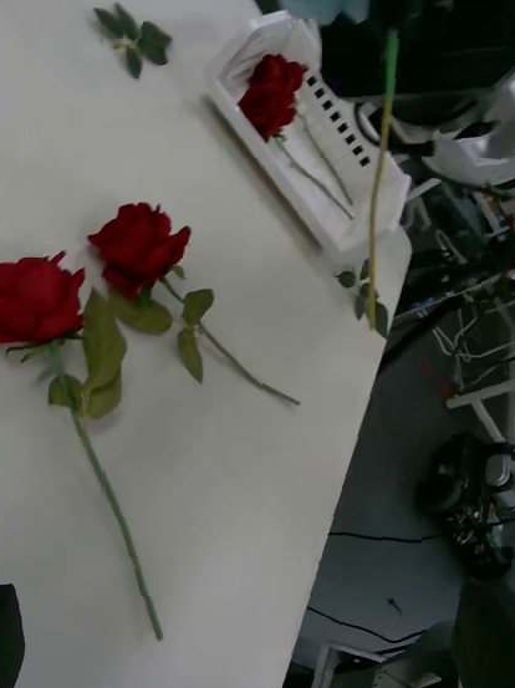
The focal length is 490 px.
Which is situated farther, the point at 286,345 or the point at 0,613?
the point at 286,345

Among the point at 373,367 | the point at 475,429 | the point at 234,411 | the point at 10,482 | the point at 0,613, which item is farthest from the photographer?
the point at 475,429

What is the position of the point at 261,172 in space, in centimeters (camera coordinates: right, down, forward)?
(0.6, -27.0, 77.5)

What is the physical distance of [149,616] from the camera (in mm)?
371

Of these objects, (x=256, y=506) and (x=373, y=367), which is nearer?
(x=256, y=506)

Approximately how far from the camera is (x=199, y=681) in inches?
15.07

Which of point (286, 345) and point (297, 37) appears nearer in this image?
point (286, 345)

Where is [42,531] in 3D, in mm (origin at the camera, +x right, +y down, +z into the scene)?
(-154, 135, 340)

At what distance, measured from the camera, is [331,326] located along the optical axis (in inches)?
29.60

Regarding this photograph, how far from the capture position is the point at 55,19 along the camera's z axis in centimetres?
55.5

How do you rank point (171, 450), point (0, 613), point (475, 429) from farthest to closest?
1. point (475, 429)
2. point (171, 450)
3. point (0, 613)

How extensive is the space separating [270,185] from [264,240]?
0.419 feet

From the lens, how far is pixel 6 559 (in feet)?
1.039

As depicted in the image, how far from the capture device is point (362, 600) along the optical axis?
1.734m

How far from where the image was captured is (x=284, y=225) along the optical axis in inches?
29.93

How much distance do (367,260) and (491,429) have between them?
2492 mm

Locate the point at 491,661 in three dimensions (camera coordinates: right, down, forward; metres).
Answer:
(0.043, 0.058, 0.088)

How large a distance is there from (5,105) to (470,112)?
0.409 metres

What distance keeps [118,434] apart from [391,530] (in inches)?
73.94

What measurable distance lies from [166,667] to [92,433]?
19.2cm

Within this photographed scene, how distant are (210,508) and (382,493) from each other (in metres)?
1.792

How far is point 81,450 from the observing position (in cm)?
38.4

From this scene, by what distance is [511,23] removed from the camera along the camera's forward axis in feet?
0.873
